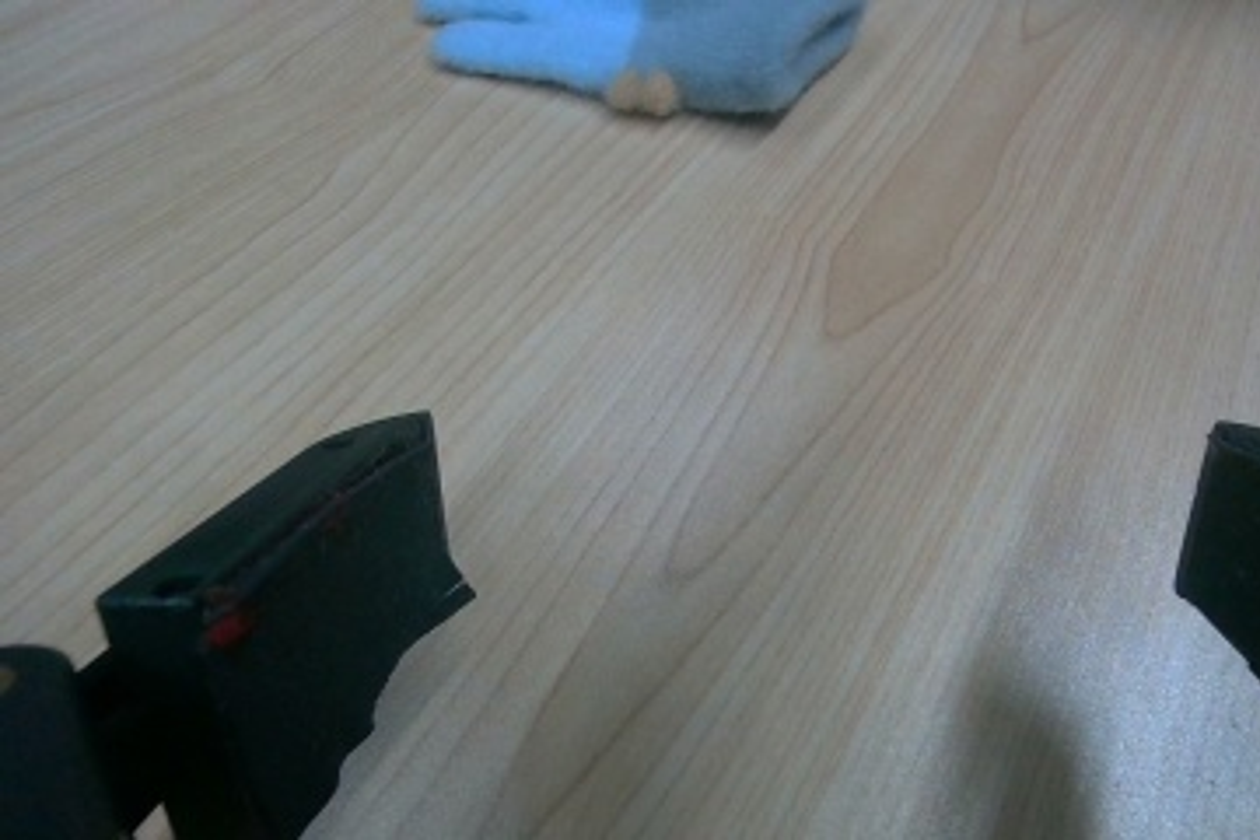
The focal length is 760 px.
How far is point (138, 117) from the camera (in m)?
0.20
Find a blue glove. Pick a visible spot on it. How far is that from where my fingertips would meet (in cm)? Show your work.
Where the fingertips would meet: pixel (806, 471), depth ~ 11.4 cm
Blue glove: pixel (722, 57), depth ~ 18.4 cm
Forward = object depth - fingertip depth = 18.4 - 11.4 = 7.0 cm
Right of the fingertips ~ -1.4 cm
Down from the fingertips ~ -9.6 cm
Distance = sqrt(forward**2 + right**2 + down**2) = sqrt(7.0**2 + (-1.4)**2 + (-9.6)**2) = 12.0 cm
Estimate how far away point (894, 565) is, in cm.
12.4
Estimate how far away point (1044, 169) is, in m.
0.18
